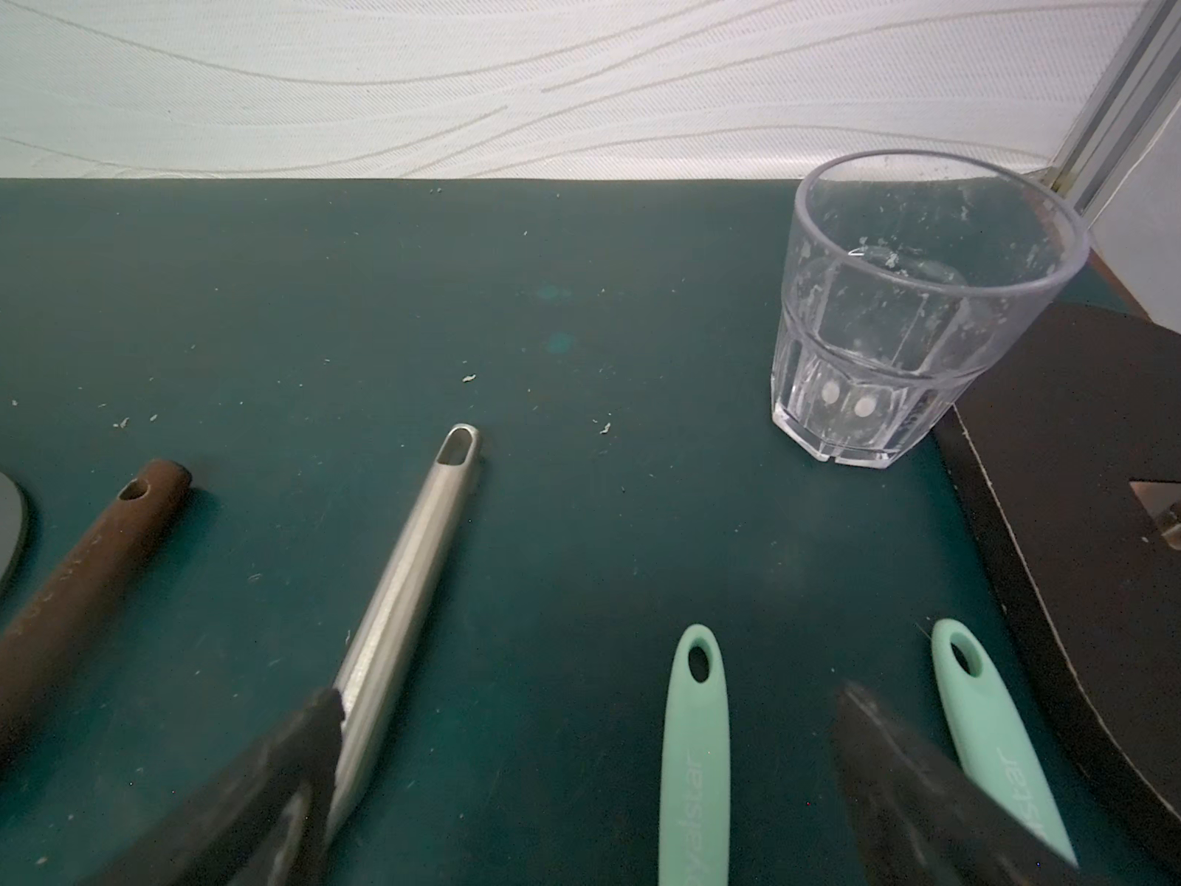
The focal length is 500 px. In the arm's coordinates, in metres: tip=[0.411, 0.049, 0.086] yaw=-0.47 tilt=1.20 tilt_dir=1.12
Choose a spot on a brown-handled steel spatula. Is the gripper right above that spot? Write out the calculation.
Brown-handled steel spatula: at (18, 662)
Going straight down, the gripper lands at: (593, 789)
Gap right in the picture: about -0.195 m
Gap up in the picture: about 0.031 m
Picture right, in the arm's axes = (cos(yaw), sin(yaw)) = (cos(-0.47), sin(-0.47)) = (0.892, -0.453)
Picture up, in the arm's axes = (-sin(yaw), cos(yaw)) = (0.453, 0.892)
Move = gap right * picture right + gap up * picture up = -0.195 * (0.892, -0.453) + 0.031 * (0.453, 0.892) = (-0.160, 0.116) m
Goal = tip + move = (0.411, 0.049) + (-0.160, 0.116) = (0.251, 0.165) m
Length of the move = sqrt((-0.160)^2 + 0.116^2) = 0.198 m
Lined up (within 0.02 m)? 0.198 >= 0.02, so no
